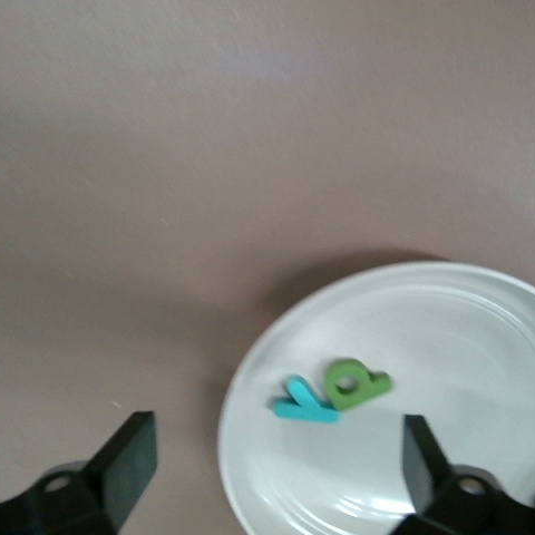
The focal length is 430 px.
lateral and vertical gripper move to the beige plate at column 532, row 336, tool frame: right 121 mm / up 21 mm
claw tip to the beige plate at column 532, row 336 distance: 132 mm
